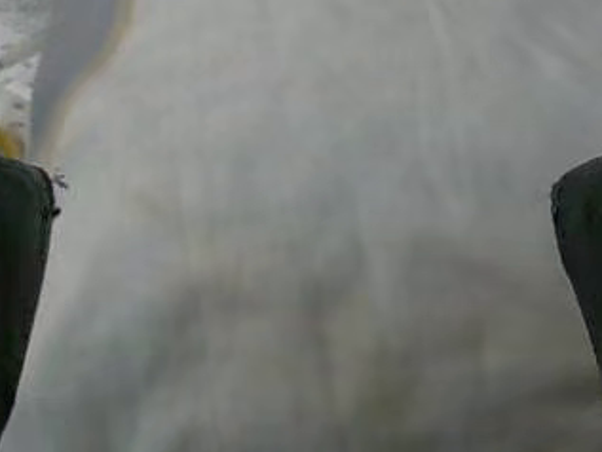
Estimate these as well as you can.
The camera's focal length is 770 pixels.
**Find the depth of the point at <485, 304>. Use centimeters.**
19.0

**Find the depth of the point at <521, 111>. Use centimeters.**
19.6

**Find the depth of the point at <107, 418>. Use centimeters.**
18.7

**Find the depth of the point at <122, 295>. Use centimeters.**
18.9

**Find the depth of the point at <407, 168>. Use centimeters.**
19.3

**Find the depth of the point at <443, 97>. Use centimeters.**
19.8

